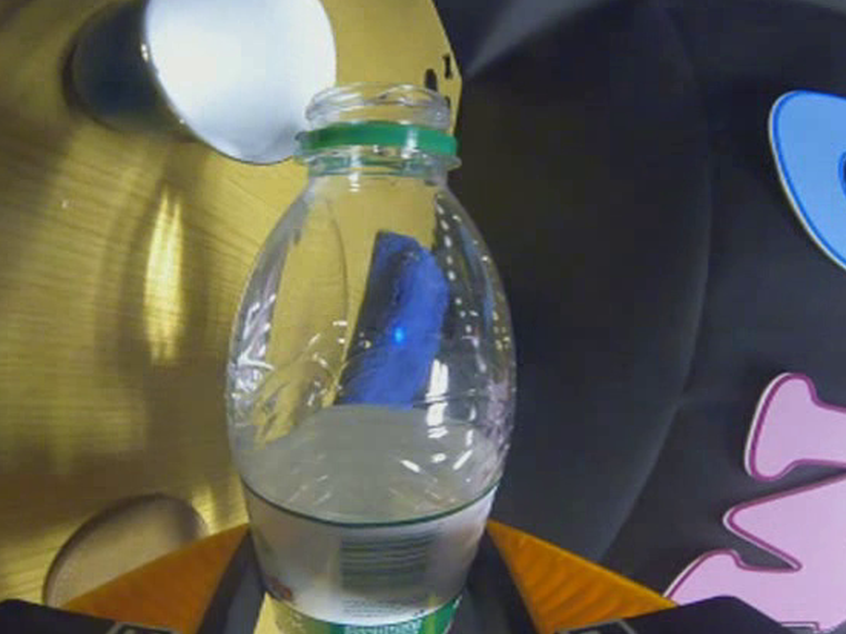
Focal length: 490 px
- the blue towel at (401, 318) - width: 15 millimetres
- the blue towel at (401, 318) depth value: 88 millimetres
